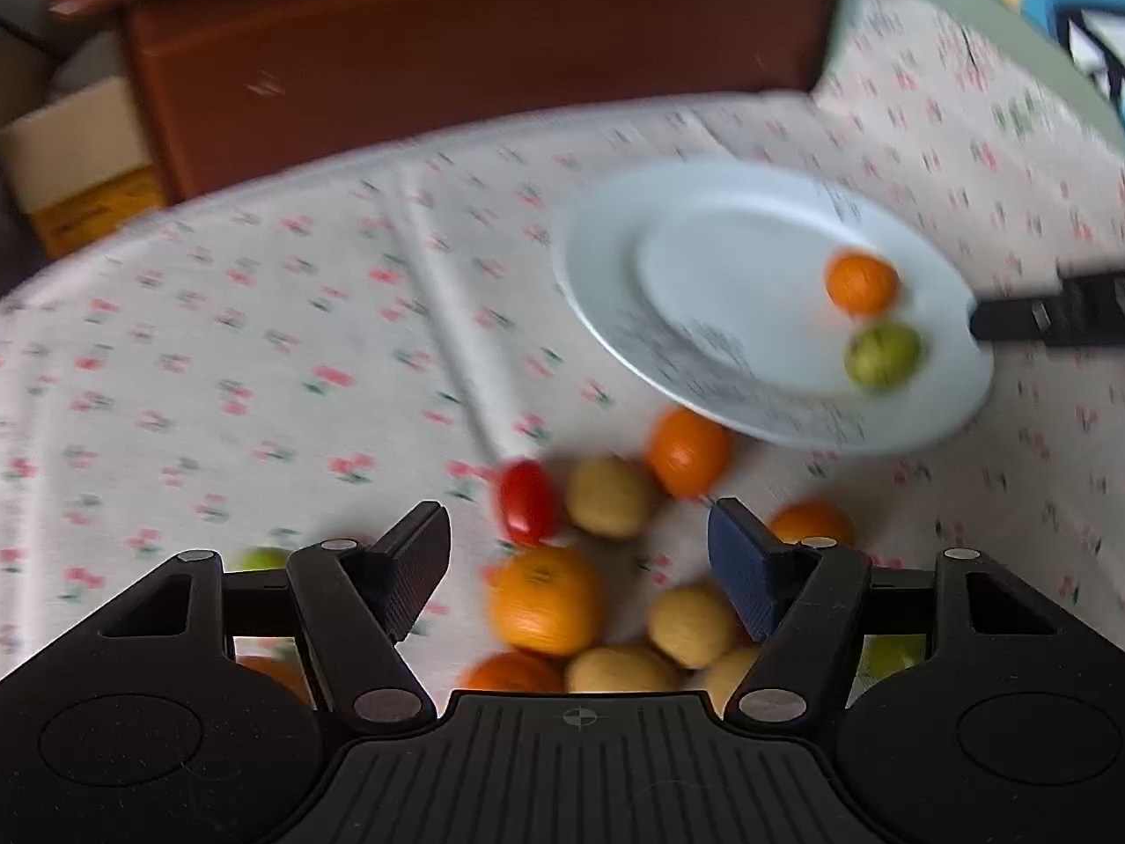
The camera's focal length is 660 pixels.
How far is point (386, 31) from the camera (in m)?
0.298
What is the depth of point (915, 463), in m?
0.237
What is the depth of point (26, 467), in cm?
20.4
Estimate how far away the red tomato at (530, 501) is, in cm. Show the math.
Real size ≈ 1.9 cm
Endpoints: (498, 510), (556, 495)
Size in the image = sqrt((556 - 498)^2 + (510 - 495)^2) = 60 px
Distance from the camera = focal length * real size / size in the image = 660 * 1.9 / 60 = 20.9 cm
